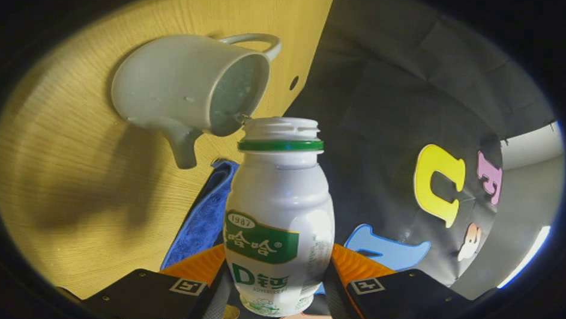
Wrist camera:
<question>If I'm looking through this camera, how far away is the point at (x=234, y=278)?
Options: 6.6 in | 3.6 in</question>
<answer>3.6 in</answer>
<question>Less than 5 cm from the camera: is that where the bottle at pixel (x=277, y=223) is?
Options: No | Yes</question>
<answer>No</answer>
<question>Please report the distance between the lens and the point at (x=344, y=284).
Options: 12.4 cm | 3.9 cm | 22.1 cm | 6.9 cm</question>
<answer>6.9 cm</answer>
